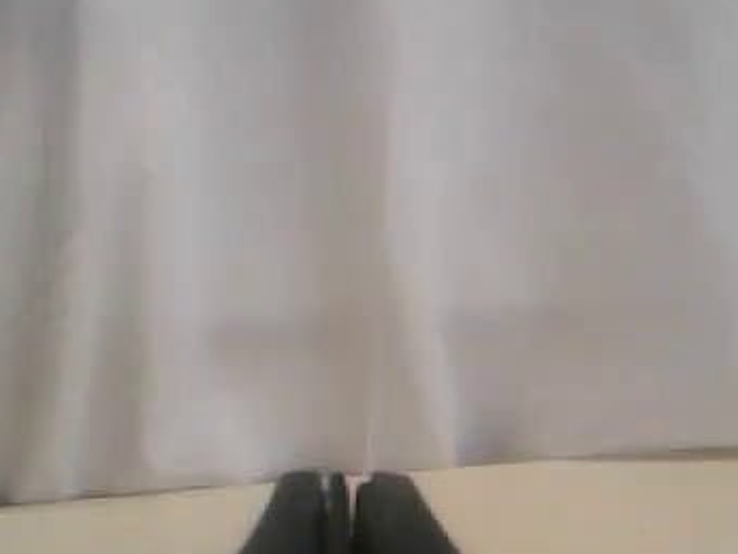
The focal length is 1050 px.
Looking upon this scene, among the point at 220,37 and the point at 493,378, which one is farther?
the point at 493,378

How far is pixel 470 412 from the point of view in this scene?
714 mm

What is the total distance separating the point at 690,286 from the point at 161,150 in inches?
14.20

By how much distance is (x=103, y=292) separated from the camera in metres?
0.64

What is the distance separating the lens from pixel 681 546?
0.61 m

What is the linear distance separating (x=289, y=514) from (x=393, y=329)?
571 mm

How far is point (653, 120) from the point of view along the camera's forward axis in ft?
2.25

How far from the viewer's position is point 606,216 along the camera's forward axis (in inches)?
27.26

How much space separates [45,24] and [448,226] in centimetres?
26.9

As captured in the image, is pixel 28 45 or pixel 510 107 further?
pixel 510 107

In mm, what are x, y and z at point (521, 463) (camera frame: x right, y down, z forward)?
(106, 129, 723)

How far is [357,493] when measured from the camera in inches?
4.31

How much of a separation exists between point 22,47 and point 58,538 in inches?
11.30

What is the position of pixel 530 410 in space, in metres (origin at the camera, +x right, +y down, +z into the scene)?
(0.111, 0.092, 0.721)

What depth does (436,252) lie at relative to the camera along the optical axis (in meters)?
0.67

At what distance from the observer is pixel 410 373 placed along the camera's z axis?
0.68m

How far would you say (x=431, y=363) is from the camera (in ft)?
2.25

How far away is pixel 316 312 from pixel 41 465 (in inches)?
7.84

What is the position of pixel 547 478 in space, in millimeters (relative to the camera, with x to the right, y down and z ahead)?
(119, 135, 697)

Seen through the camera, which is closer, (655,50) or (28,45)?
(28,45)

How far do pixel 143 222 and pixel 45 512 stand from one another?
0.20 metres
